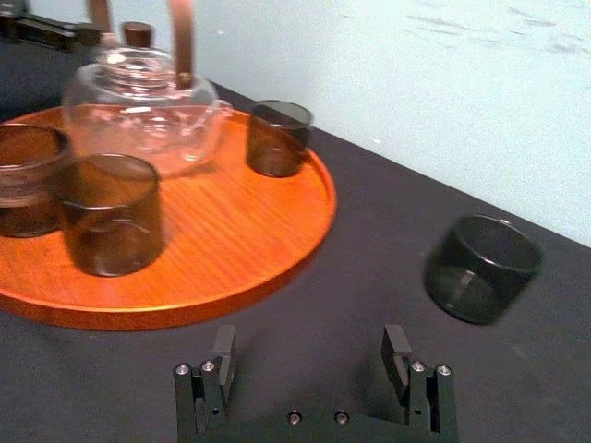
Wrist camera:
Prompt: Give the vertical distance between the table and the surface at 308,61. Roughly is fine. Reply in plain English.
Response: Its height is 8 cm.

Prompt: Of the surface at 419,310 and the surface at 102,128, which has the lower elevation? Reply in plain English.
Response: The surface at 419,310 is lower.

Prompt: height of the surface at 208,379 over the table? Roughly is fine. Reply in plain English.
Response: It's 7 cm up.

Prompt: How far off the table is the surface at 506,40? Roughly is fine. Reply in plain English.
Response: Its height is 16 cm.

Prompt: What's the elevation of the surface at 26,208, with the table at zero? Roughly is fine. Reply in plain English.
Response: It's 3 cm up.

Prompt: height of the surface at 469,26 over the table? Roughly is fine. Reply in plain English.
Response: It's 17 cm up.

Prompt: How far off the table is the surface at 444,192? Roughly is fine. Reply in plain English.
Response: Its height is 0 cm.

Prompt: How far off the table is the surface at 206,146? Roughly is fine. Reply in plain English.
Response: Its height is 4 cm.

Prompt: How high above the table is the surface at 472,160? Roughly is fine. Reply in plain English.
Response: It's 4 cm up.

